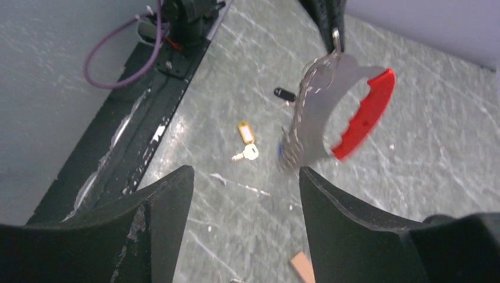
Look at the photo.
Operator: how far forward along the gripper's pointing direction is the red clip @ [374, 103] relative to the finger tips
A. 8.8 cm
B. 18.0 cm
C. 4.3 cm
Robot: A.
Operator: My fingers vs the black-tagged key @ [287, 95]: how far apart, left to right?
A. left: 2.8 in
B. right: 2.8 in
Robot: B.
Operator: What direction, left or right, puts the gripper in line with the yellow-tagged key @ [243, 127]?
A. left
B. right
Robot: A.
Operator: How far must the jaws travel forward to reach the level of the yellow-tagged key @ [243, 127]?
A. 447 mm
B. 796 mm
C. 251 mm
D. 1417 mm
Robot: C.
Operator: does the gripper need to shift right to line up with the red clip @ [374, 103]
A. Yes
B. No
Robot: A.
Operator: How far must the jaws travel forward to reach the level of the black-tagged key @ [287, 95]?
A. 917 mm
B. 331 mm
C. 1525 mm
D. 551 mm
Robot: B.
